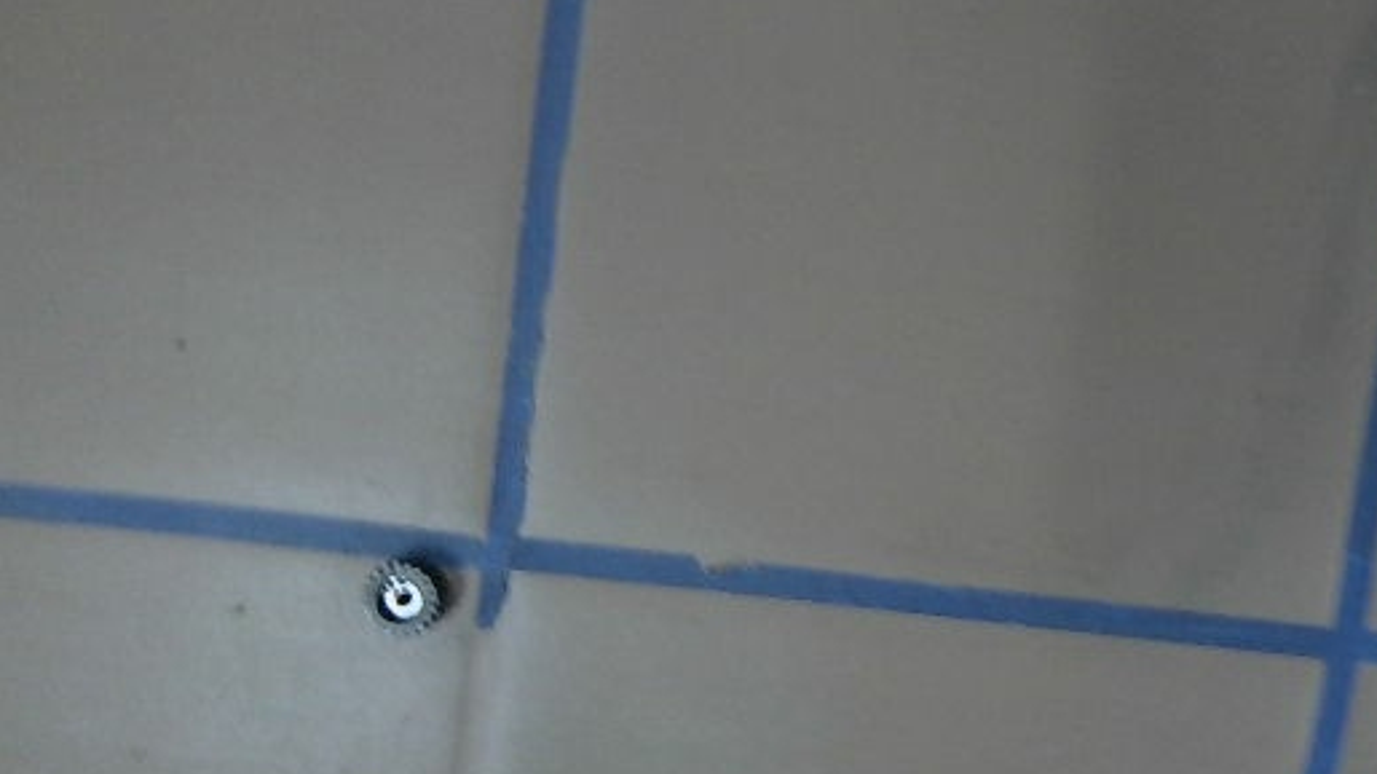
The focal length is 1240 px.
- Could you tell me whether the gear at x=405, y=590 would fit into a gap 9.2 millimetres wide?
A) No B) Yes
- A
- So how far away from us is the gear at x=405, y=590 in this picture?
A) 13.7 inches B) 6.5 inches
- A
